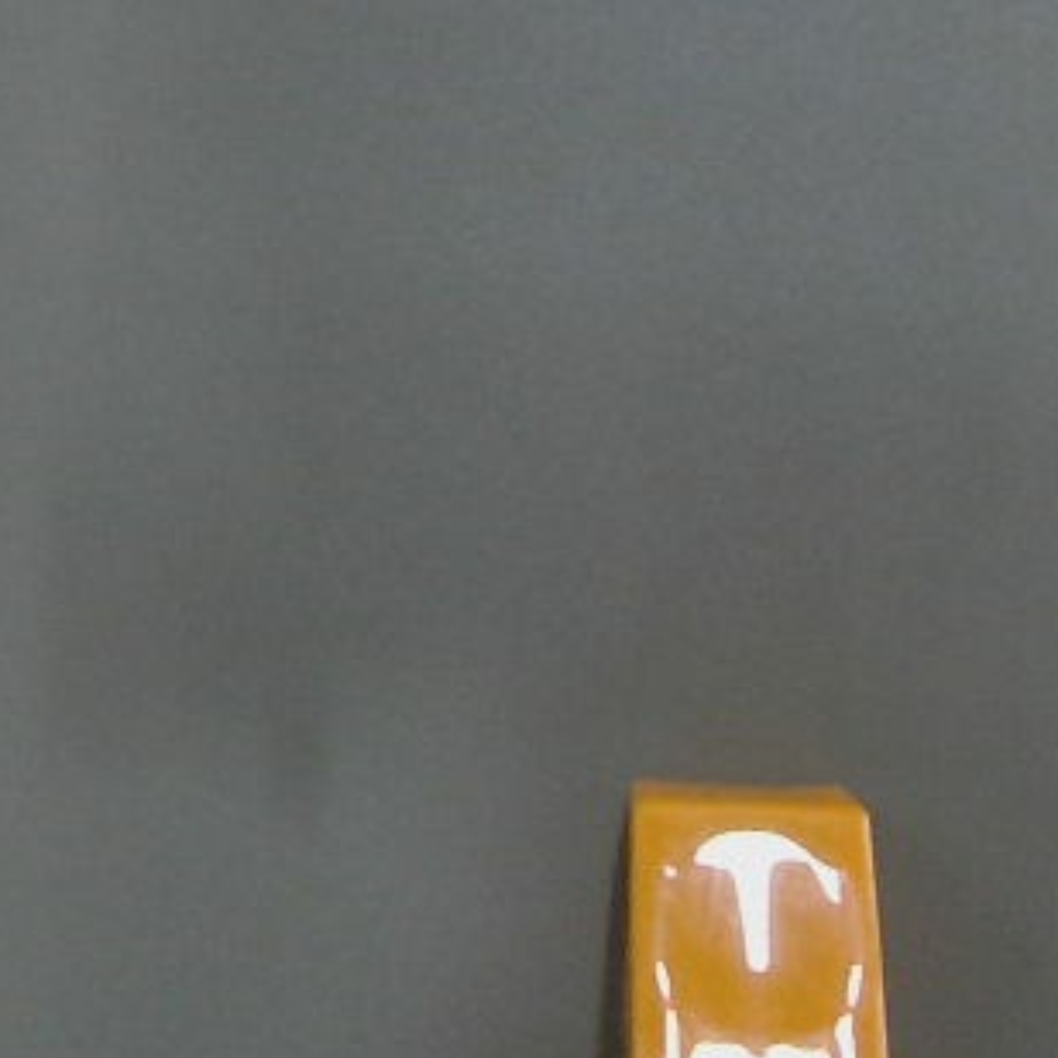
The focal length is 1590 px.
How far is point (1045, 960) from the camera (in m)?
0.225
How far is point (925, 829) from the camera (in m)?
0.227
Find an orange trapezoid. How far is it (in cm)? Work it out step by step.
Position in the image: (764, 973)
Endpoints: (623, 968), (881, 968)
Span in the image = 881 - 623 = 258 px
Real span ≈ 3.2 cm
Distance from the camera = focal length * real span / span in the image = 1590 * 3.2 / 258 = 19.7 cm
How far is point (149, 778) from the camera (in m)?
0.229
